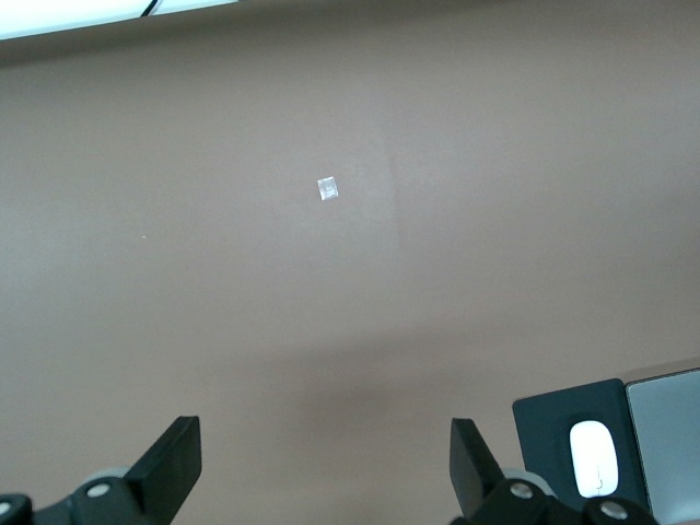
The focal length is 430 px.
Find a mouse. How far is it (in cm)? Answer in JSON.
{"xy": [591, 458], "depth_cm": 60.2}
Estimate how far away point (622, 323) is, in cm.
60.3
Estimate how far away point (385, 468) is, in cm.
62.5
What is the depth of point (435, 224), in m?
0.605
